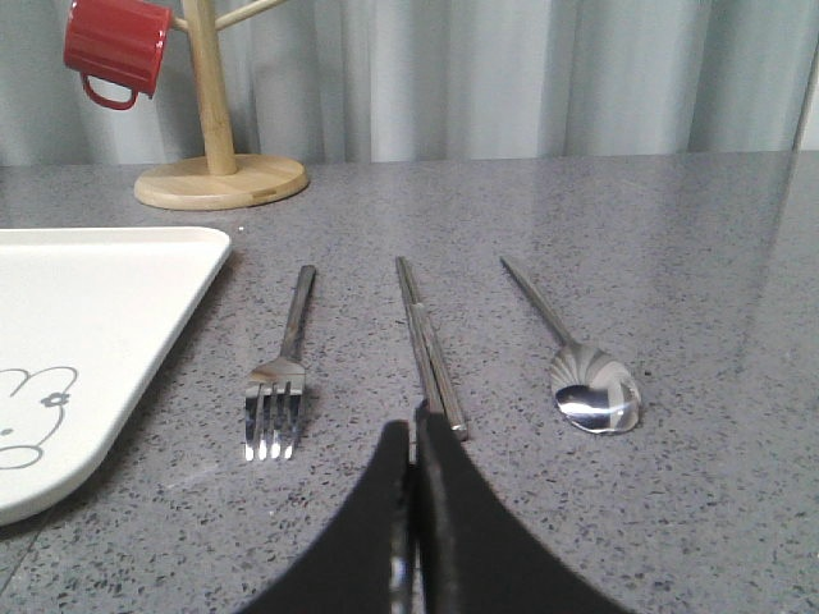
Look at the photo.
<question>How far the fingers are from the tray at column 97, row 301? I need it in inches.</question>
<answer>12.1</answer>
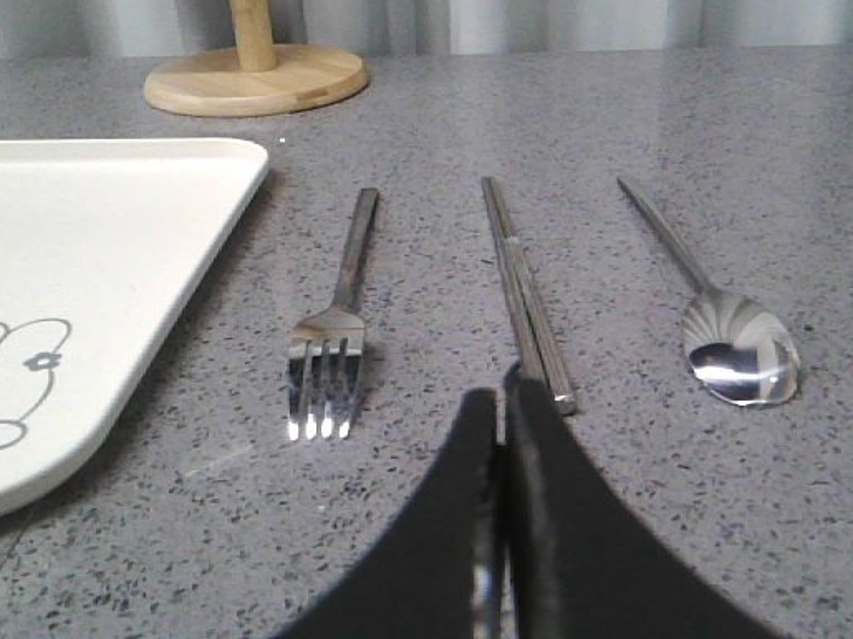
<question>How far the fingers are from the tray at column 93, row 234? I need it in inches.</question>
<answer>12.1</answer>
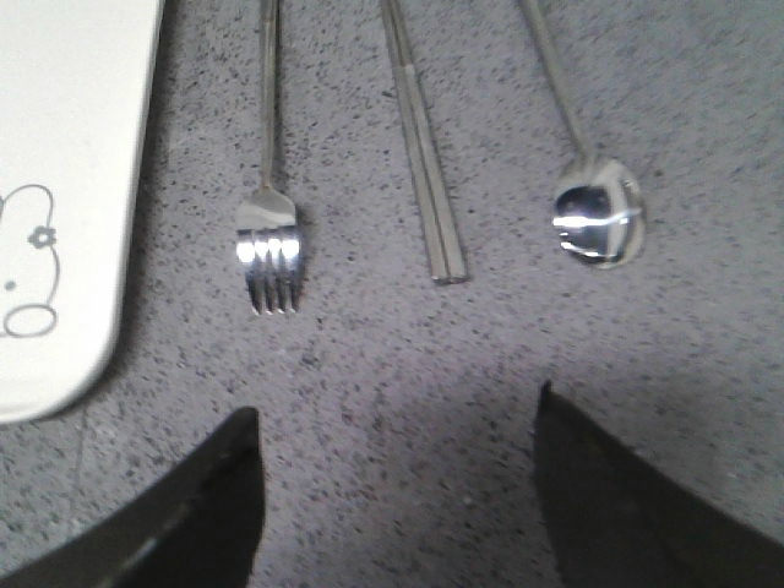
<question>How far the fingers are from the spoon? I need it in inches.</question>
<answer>6.8</answer>
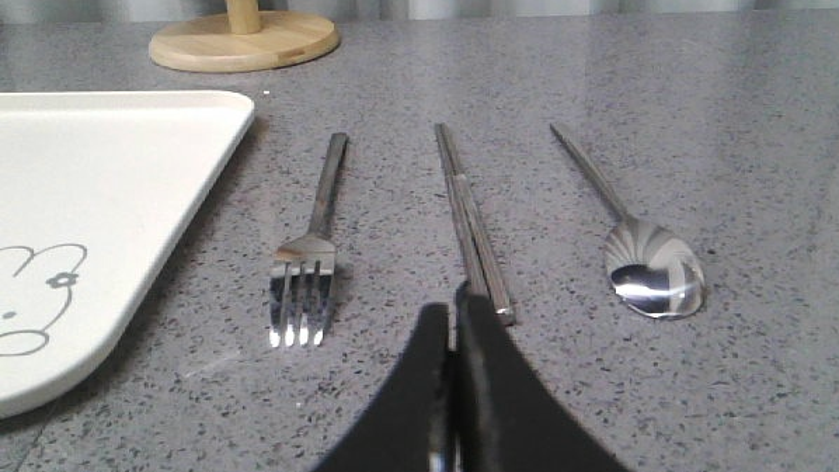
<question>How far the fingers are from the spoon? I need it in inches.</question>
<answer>6.6</answer>
